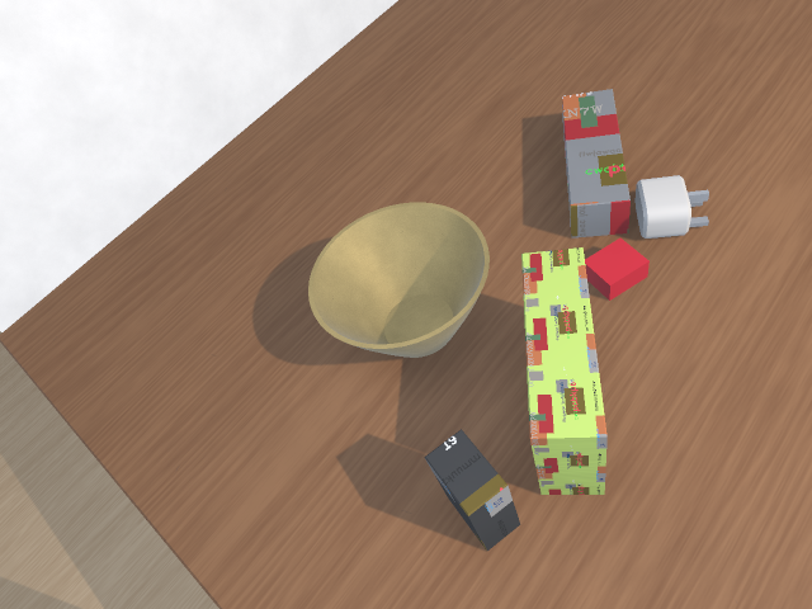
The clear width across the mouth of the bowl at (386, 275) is 12.8 cm.
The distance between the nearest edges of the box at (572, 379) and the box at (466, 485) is 2.2 cm.
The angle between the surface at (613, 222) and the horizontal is 90 deg.
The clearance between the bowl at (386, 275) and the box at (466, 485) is 6.8 cm.
